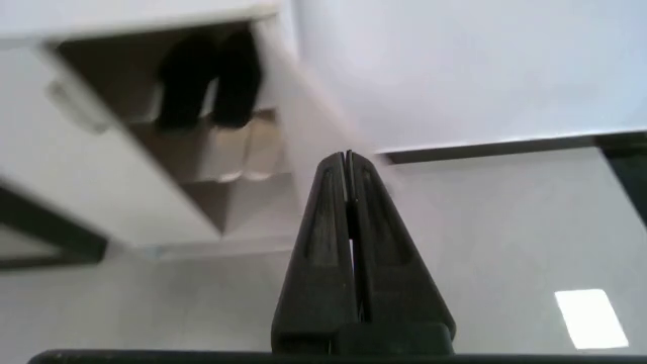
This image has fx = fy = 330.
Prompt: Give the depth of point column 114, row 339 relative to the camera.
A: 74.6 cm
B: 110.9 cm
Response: B: 110.9 cm

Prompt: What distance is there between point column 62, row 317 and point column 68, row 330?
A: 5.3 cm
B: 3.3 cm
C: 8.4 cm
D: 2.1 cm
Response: A: 5.3 cm

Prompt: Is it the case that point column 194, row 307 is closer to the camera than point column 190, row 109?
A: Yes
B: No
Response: B: No

